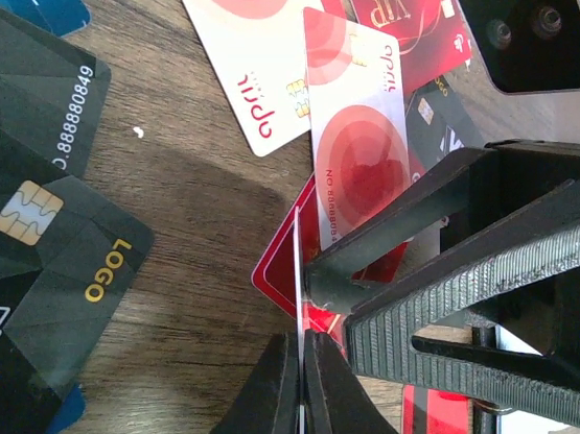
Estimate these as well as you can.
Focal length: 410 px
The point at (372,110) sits 16 centimetres from the camera.
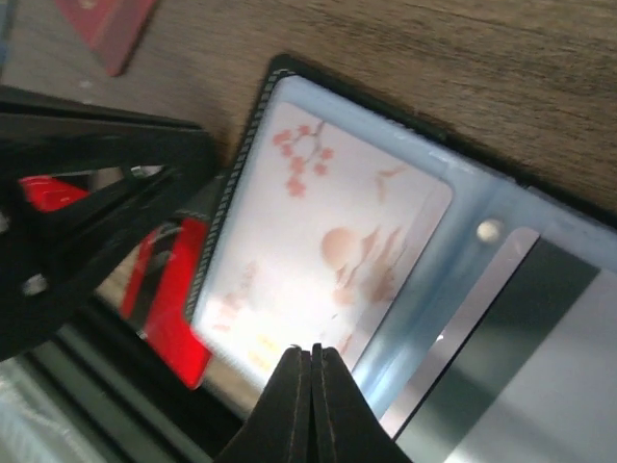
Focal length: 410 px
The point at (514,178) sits 10 centimetres from the camera.
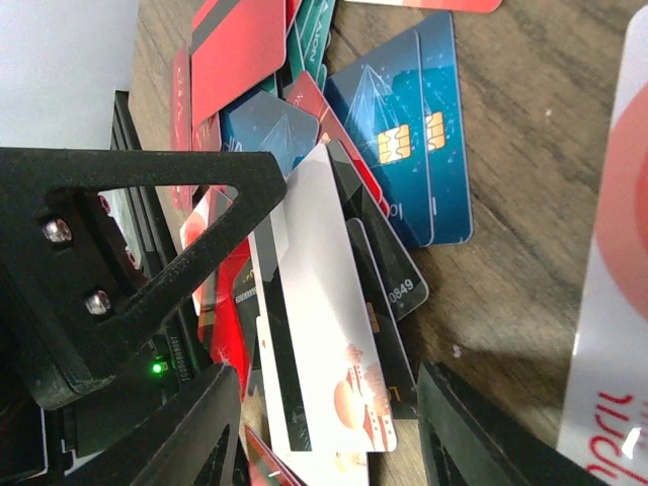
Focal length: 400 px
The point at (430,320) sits 10 centimetres from the camera.
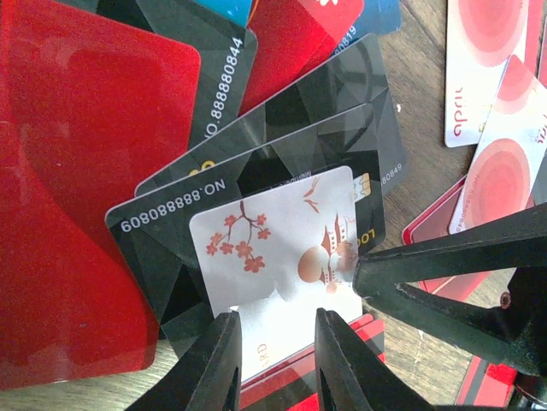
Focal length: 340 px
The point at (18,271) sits 7 centimetres from the camera.
